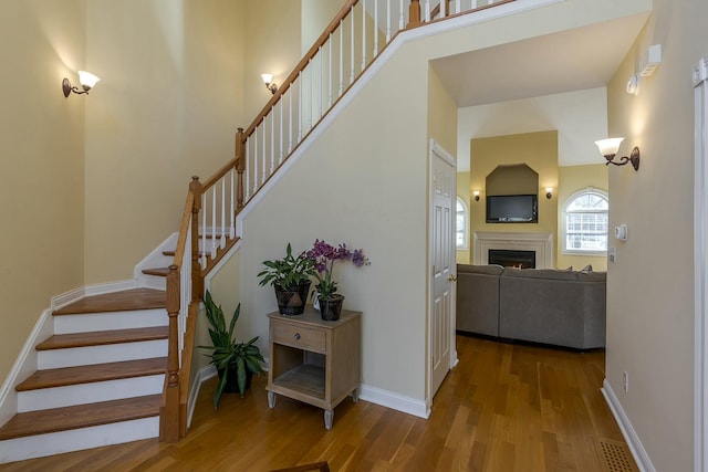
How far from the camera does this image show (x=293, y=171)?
307 cm

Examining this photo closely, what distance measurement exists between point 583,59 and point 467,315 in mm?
2936

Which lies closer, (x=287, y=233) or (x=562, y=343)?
(x=287, y=233)

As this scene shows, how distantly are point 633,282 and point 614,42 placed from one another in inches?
63.0

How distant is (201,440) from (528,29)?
3.44 meters

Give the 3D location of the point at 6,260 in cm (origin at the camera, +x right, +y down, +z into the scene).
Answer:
(-227, 16, 214)

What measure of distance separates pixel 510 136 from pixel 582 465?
6.84m

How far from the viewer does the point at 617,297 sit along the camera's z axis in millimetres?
2469

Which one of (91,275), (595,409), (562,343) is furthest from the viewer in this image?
(562,343)

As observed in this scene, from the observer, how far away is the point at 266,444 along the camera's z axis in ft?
6.97

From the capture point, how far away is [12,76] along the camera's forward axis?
2.17 meters

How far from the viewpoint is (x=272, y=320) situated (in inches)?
100

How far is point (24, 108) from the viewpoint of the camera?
89.4 inches

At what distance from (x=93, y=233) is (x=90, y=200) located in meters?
0.31

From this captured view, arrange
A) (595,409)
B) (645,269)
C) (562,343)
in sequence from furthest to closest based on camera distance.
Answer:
(562,343) → (595,409) → (645,269)

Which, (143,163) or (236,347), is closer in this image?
(236,347)

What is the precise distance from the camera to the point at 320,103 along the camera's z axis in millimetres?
2973

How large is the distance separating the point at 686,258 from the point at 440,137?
1801 millimetres

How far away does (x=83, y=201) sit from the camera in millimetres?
3004

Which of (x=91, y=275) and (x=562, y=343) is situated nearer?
(x=91, y=275)

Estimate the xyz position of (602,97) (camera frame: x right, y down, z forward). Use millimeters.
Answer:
(4188, -2332, 5527)

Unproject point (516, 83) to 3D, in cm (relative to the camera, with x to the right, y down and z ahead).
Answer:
(140, -132, 283)

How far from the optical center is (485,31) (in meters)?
2.27
